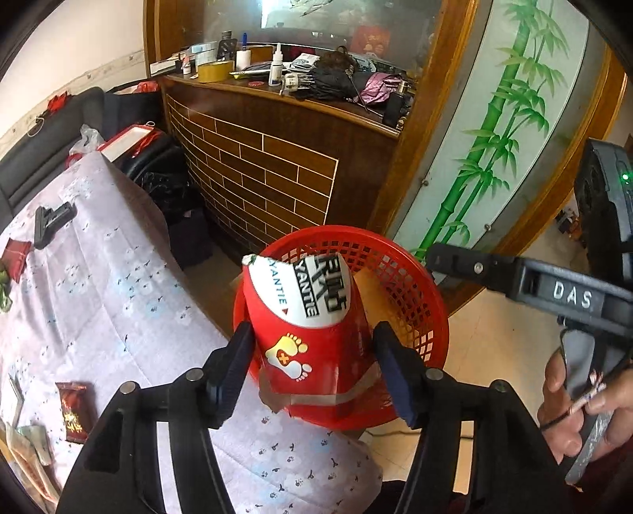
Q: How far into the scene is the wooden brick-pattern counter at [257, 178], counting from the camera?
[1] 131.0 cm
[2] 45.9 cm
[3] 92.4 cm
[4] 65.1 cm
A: 4
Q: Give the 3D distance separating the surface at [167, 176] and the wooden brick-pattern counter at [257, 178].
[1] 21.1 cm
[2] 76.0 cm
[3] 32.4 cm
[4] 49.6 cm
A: 4
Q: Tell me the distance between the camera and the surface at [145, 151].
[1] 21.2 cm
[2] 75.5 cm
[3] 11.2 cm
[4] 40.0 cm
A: 2
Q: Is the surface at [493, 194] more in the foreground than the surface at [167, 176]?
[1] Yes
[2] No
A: 1
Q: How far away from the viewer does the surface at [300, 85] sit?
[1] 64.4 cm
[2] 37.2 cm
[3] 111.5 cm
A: 2
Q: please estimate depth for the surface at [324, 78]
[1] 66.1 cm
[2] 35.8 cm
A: 2
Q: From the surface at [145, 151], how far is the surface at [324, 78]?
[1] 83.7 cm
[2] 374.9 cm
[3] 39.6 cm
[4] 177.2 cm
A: 1
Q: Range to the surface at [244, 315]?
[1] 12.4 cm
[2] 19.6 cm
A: 2
